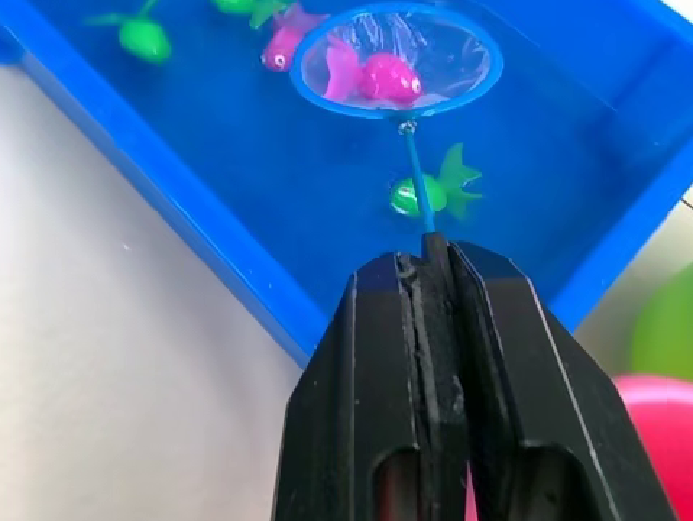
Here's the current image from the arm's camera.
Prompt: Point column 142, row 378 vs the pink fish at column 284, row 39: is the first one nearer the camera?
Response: yes

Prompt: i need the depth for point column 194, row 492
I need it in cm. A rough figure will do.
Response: Maybe 20 cm.

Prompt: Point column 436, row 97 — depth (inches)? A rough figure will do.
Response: 8 in.

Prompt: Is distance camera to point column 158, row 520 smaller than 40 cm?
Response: yes

